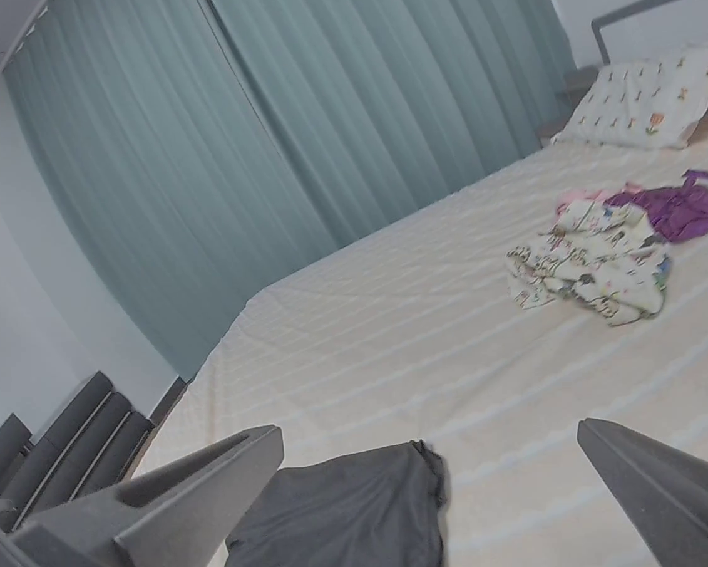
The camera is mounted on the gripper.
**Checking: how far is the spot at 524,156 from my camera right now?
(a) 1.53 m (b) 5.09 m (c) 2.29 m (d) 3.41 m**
a

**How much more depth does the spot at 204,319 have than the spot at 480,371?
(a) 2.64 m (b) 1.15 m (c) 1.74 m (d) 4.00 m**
c

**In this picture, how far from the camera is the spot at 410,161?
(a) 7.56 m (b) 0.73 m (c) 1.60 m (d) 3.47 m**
c

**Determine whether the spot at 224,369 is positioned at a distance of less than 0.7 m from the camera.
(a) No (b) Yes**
a

